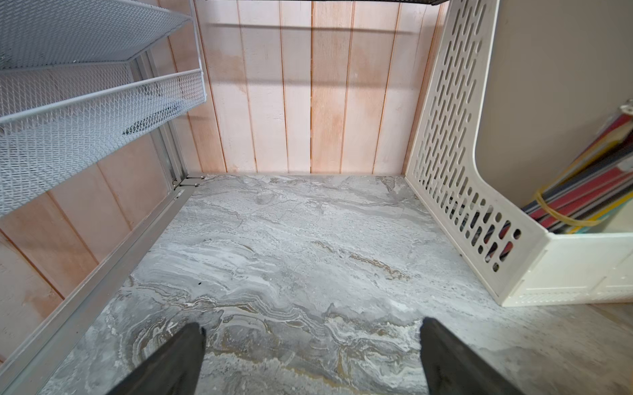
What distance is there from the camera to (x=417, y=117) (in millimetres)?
440

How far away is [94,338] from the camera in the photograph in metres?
0.196

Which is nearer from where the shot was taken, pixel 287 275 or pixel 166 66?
pixel 287 275

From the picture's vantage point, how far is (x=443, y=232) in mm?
317

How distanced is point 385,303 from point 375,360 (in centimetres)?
5.3

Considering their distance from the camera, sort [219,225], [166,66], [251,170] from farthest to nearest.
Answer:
[251,170]
[166,66]
[219,225]

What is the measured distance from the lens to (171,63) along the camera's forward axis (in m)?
0.386

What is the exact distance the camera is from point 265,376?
6.94 inches

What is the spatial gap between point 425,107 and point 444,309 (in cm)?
28.4

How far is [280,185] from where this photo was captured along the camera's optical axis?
16.22 inches

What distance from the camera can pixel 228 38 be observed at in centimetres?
38.1

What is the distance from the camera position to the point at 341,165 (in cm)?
48.9

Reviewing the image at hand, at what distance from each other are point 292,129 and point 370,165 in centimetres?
17.9

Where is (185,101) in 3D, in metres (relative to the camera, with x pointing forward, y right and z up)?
(0.331, -0.195, 0.133)

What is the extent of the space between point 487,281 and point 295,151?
0.367 meters

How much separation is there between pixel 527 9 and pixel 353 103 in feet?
0.812

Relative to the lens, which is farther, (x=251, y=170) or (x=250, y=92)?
(x=251, y=170)

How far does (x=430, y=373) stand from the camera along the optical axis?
0.086 m

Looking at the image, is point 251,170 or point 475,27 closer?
point 475,27

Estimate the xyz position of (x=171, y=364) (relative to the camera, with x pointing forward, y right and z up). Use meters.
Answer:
(0.072, -0.048, -0.051)

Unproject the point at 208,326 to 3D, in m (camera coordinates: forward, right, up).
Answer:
(0.207, -0.101, -0.113)

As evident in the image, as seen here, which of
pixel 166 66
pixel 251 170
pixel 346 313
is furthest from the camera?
pixel 251 170

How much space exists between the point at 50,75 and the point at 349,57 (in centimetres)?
39.4
